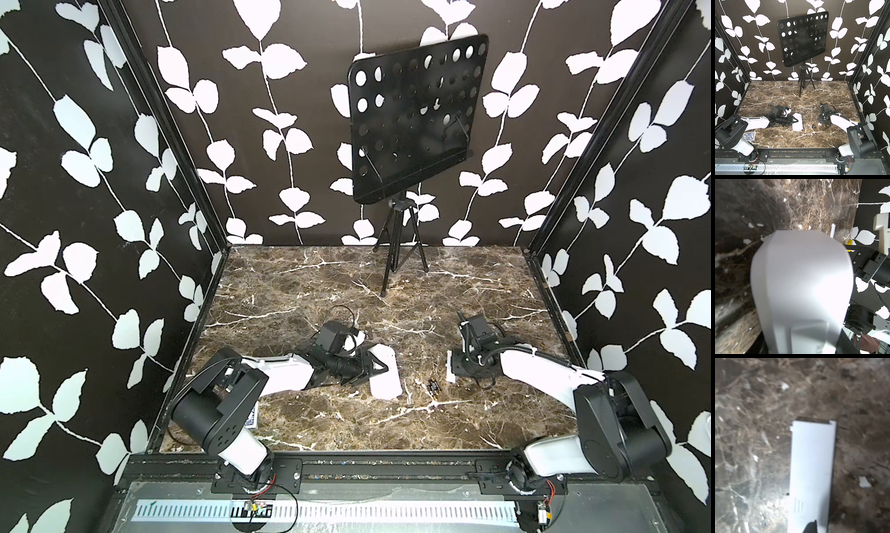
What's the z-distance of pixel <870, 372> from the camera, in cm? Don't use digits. Eight centimetres
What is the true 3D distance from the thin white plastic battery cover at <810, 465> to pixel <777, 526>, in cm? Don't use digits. Five centimetres
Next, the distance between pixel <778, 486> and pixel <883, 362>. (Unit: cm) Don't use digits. Nine centimetres
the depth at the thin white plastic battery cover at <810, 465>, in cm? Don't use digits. Ten centimetres
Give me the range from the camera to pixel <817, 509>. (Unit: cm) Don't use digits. Eleven centimetres
